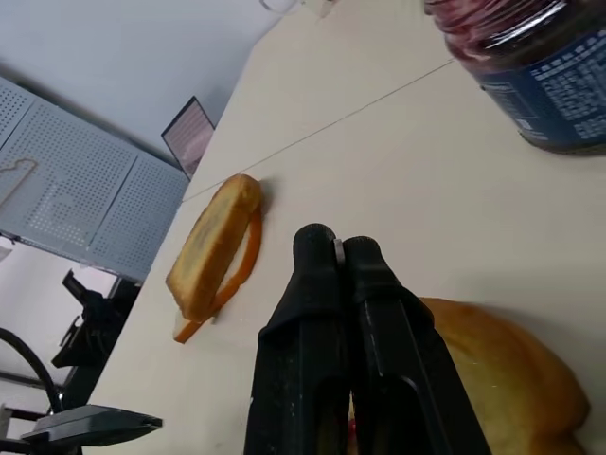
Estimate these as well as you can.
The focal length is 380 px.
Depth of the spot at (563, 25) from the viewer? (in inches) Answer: Around 3.9 inches
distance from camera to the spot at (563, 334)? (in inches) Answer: Around 4.5 inches
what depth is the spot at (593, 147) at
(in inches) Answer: Around 5.1 inches
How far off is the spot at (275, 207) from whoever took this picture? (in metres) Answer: Around 0.341 metres
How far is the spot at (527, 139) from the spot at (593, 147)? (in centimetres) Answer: Around 2.3 centimetres
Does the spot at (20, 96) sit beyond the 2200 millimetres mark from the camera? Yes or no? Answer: No
